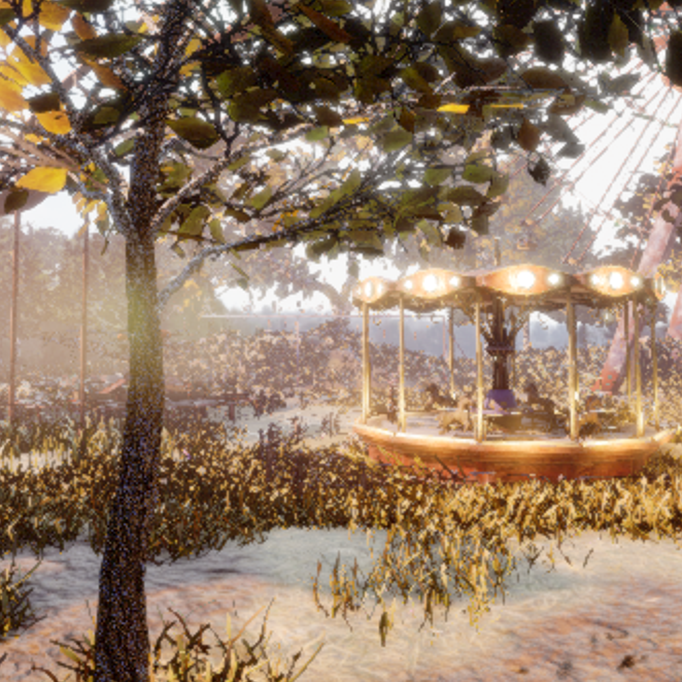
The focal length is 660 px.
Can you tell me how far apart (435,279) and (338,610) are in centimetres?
1026

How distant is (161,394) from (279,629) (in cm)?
256

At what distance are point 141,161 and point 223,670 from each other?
3.17 meters

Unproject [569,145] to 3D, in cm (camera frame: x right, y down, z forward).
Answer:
(162, -142, 477)

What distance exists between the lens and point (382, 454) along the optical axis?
16.9m

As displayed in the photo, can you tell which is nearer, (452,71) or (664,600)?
(452,71)

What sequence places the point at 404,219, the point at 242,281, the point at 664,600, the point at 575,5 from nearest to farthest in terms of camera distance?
the point at 575,5
the point at 404,219
the point at 242,281
the point at 664,600

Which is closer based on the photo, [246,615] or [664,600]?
[246,615]

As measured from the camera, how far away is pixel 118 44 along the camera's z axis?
6.35 feet

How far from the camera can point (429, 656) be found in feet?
15.7

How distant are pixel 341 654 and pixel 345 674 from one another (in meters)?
0.29

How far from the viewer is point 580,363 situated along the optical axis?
77412 mm

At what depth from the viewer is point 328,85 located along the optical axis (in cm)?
232

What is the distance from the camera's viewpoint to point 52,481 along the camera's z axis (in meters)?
12.5

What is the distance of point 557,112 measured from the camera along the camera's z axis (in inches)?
139

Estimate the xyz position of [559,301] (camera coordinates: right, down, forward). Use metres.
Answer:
(6.27, -1.20, 19.59)

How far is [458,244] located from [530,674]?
9.48 feet

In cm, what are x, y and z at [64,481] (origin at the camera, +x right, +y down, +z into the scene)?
(-539, 269, 1265)

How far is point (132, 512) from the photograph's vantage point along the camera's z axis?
3.40m

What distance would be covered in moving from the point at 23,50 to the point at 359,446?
63.0 ft

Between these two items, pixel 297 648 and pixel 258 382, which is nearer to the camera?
pixel 297 648

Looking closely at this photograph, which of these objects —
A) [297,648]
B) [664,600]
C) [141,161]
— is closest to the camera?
[141,161]

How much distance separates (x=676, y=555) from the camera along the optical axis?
720 centimetres
